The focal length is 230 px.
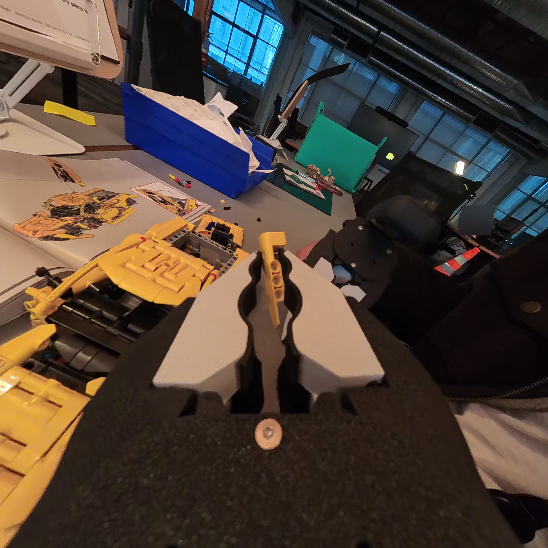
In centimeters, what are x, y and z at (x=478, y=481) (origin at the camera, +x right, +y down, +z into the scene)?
(4.1, 4.2, 4.7)

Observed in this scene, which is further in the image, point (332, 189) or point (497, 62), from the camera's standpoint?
point (497, 62)

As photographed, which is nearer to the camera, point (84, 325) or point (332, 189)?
point (84, 325)

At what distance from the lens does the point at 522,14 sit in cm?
229.5

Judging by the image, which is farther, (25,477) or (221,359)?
(25,477)

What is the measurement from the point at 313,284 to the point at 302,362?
4.1 cm

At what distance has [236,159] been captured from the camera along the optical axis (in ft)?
1.50

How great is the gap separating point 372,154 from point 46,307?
4.698 feet

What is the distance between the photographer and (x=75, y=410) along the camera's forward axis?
11.2cm

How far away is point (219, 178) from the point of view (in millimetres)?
490

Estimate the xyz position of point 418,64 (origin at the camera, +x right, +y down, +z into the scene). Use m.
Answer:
(2.760, -3.995, 4.381)

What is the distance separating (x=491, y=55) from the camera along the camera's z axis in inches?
143.90

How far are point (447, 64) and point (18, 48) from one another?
626.0 cm

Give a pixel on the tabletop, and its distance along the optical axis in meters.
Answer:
(267, 204), 0.582 meters

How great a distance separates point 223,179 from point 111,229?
284 mm

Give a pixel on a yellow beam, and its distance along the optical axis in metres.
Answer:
(274, 275), 0.127 metres

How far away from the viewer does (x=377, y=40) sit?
4.42 meters

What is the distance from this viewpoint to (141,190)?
37.4 centimetres

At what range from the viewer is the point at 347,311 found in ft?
0.29
